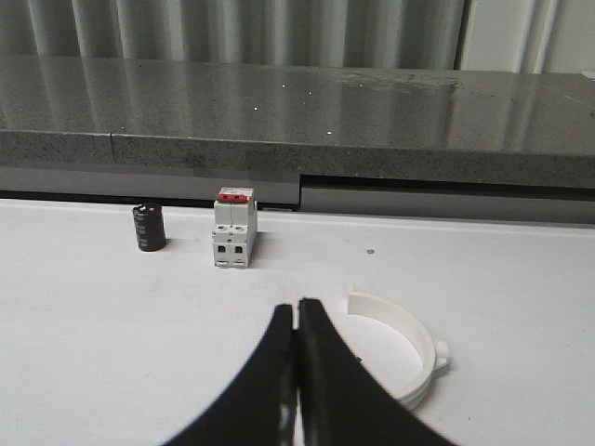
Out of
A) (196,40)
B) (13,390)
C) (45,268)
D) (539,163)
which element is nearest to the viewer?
(13,390)

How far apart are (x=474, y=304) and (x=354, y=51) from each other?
75.7 centimetres

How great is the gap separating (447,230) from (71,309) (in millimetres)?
422

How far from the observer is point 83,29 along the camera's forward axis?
41.28 inches

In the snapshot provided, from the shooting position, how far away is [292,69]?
1008mm

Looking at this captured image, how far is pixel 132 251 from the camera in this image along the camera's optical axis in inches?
19.97

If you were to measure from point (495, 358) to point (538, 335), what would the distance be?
5.5cm

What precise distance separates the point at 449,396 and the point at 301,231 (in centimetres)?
26.5

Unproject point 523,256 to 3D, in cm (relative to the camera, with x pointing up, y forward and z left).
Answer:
(-5.0, 51.5, -25.6)

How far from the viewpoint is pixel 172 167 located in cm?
57.5

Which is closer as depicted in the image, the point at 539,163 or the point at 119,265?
the point at 119,265

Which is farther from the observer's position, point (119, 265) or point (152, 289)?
point (119, 265)

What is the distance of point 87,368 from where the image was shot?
1.162 feet

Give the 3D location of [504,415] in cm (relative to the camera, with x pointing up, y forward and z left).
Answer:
(-14.2, 32.2, -14.6)

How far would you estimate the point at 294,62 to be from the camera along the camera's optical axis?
1063mm

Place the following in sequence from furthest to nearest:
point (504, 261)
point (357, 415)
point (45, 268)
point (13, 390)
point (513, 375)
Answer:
1. point (504, 261)
2. point (45, 268)
3. point (513, 375)
4. point (13, 390)
5. point (357, 415)

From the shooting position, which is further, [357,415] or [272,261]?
[272,261]

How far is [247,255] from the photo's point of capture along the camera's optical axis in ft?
1.556

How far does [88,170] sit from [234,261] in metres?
0.252

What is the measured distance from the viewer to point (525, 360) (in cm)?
37.2

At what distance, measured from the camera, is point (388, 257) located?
1.662 feet

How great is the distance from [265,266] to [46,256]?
0.235m

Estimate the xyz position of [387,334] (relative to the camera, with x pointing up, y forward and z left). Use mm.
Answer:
(-105, 394, -80)
